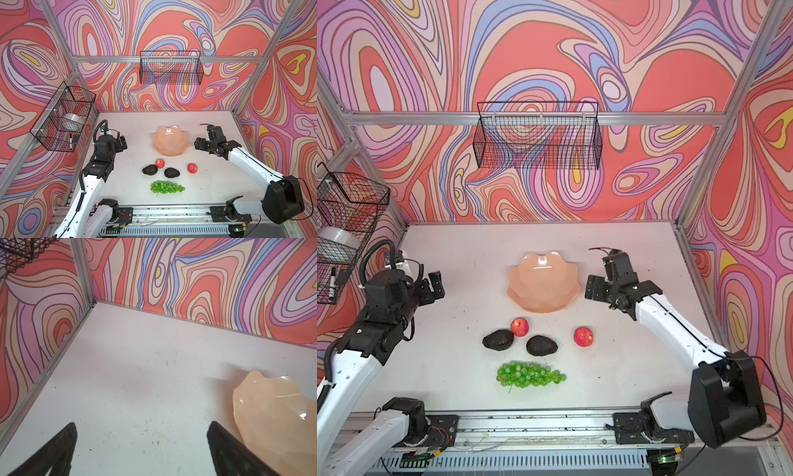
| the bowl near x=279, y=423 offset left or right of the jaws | 35.3 centimeters right |
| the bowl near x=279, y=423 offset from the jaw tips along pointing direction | 16.2 centimeters |
